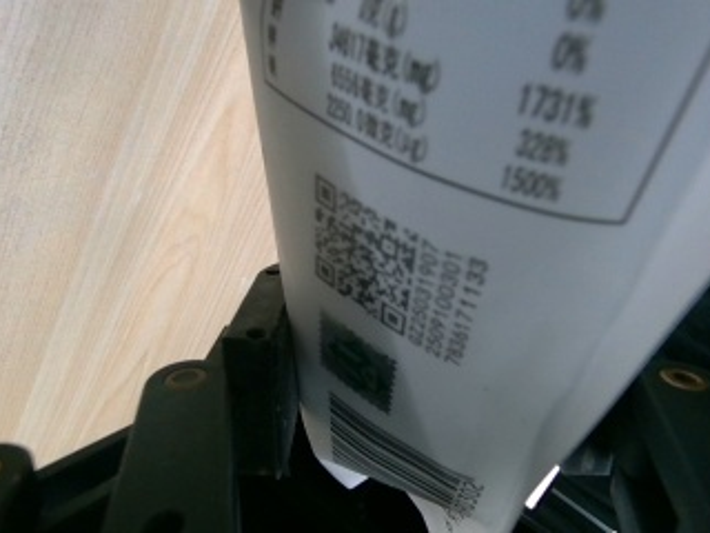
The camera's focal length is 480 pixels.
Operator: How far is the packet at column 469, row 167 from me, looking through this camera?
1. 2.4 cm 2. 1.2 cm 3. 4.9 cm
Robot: 3
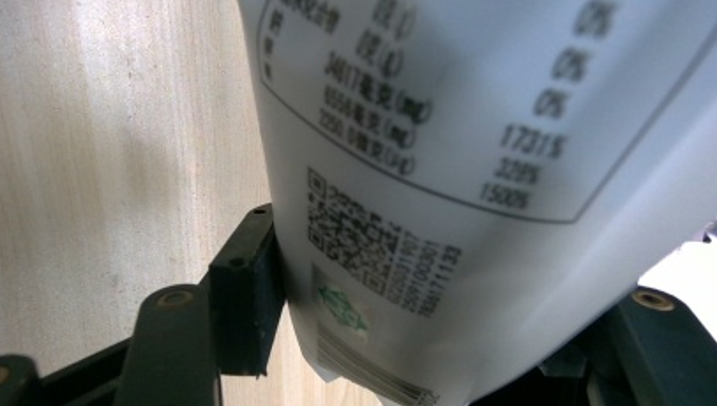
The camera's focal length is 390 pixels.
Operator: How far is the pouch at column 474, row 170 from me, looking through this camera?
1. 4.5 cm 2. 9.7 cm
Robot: 1
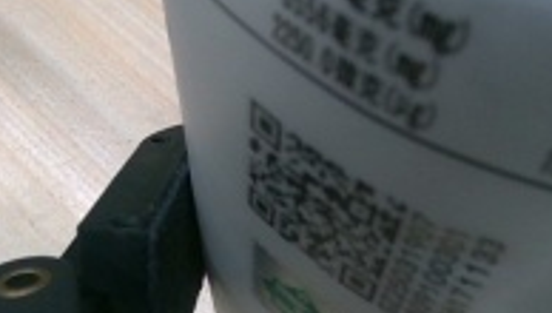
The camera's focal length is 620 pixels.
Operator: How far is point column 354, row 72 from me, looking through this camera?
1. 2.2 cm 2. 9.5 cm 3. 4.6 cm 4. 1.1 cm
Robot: 3
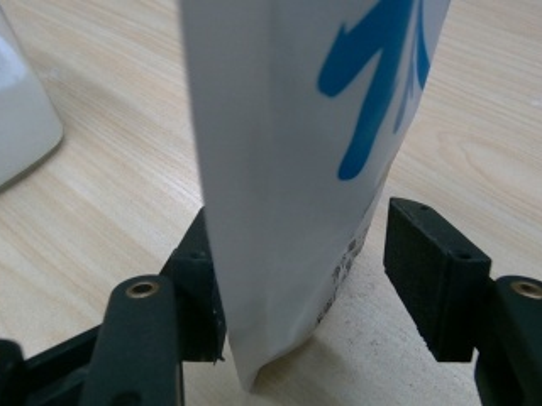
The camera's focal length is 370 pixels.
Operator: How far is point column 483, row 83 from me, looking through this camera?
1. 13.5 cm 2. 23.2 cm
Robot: 2
